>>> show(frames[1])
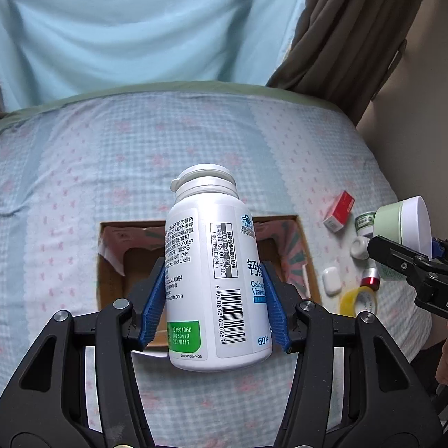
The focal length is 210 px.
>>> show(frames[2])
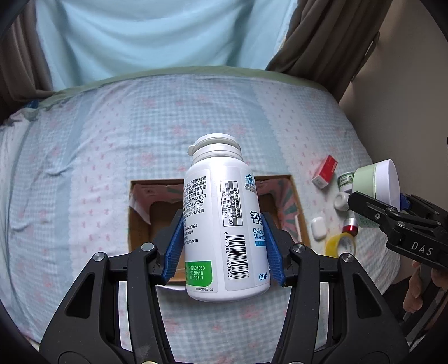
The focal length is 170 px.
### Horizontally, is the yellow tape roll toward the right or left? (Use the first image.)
right

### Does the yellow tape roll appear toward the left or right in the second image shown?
right

